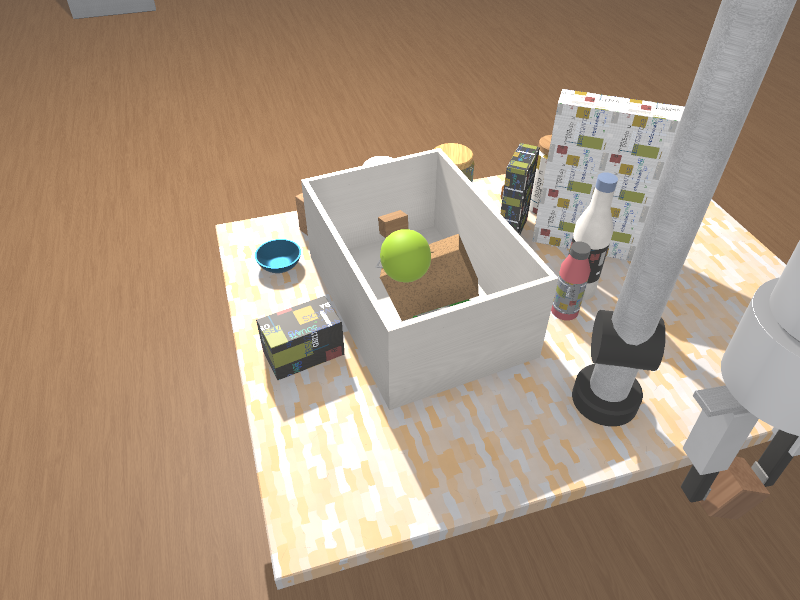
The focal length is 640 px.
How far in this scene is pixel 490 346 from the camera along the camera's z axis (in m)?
0.941

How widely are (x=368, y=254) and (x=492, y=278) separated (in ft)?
0.819

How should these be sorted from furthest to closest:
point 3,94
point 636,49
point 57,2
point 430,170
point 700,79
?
1. point 57,2
2. point 636,49
3. point 3,94
4. point 430,170
5. point 700,79

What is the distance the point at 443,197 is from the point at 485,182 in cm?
23.3

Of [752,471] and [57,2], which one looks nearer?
[752,471]

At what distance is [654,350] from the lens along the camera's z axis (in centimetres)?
82.3

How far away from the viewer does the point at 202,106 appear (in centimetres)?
294.2

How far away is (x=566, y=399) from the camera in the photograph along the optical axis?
37.69 inches

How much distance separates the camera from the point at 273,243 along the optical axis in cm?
118.2

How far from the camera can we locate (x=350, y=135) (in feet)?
9.051

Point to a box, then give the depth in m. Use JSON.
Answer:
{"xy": [301, 337], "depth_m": 0.945}

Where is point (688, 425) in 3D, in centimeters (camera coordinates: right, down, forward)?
(41.8, 18.2, 92.5)

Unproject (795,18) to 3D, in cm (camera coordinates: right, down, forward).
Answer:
(231.4, -164.7, 373.5)

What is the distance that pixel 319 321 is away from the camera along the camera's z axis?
3.174 ft

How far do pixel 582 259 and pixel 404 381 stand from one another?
0.340 m

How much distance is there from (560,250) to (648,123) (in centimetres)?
28.8

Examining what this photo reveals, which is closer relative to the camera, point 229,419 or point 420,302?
point 420,302

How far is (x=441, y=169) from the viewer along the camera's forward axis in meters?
1.146
